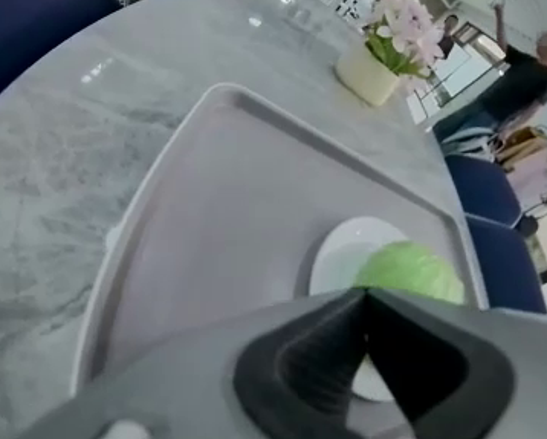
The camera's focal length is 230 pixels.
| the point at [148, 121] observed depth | 18.5 centimetres. |
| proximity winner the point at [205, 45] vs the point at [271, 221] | The point at [271, 221]. |
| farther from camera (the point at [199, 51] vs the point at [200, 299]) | The point at [199, 51]. |
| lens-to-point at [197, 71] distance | 22.8 centimetres. |
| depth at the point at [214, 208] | 17.3 centimetres. |
